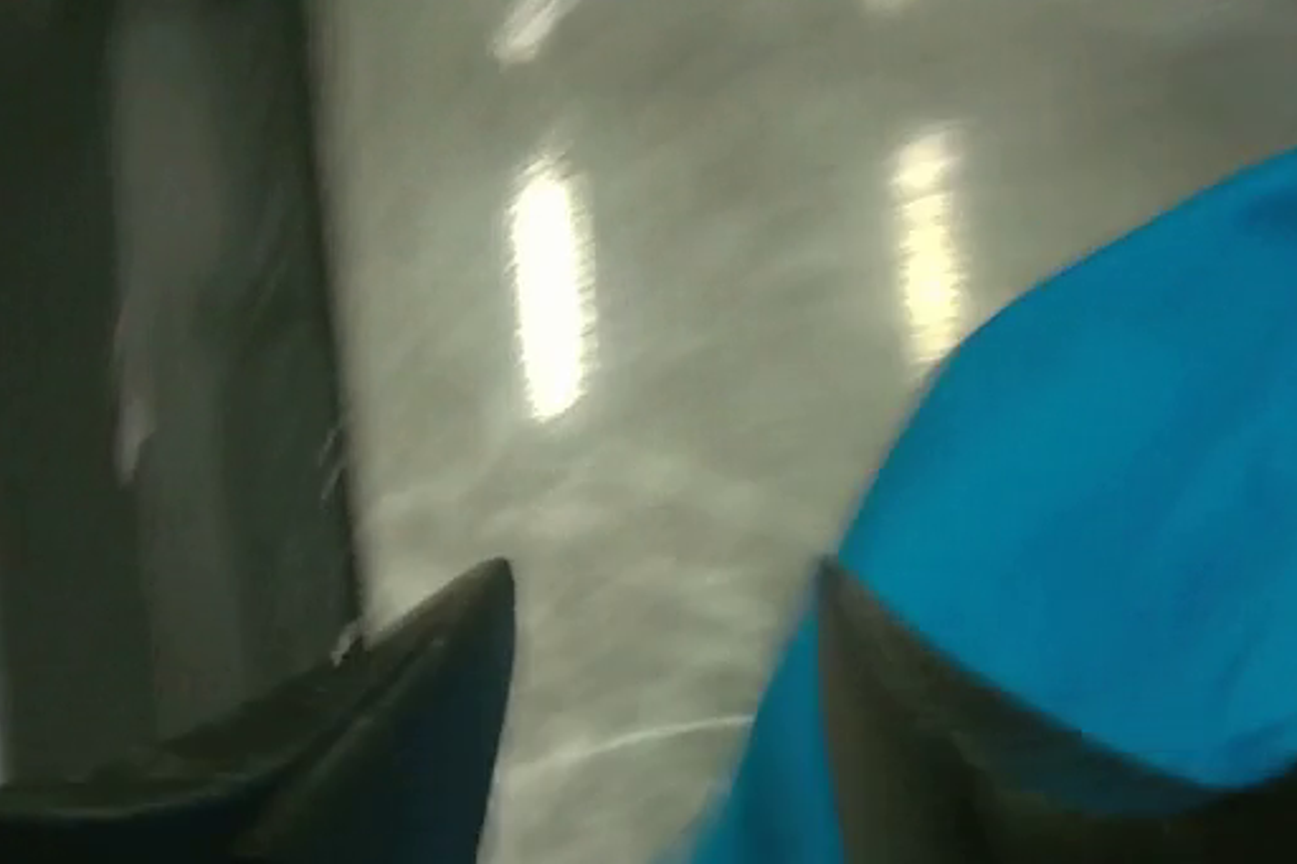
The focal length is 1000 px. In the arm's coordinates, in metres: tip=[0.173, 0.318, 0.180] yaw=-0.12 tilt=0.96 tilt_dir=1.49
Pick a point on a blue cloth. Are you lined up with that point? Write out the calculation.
Blue cloth: pixel (1179, 500)
Going straight down, the gripper lands at: (717, 569)
Error right in the picture ~ 0.133 m
Error up in the picture ~ 0.020 m
Picture right, in the arm's axes = (cos(yaw), sin(yaw)) = (cos(-0.12), sin(-0.12)) = (0.993, -0.120)
Picture up, in the arm's axes = (-sin(yaw), cos(yaw)) = (0.120, 0.993)
Move = error right * picture right + error up * picture up = 0.133 * (0.993, -0.120) + 0.020 * (0.120, 0.993) = (0.134, 0.004) m
New position = tip + move = (0.173, 0.318) + (0.134, 0.004) = (0.307, 0.322) m
Length of the move = sqrt(0.134**2 + 0.004**2) = 0.134 m
Lined up (within 0.02 m)? 0.134 >= 0.02, so no
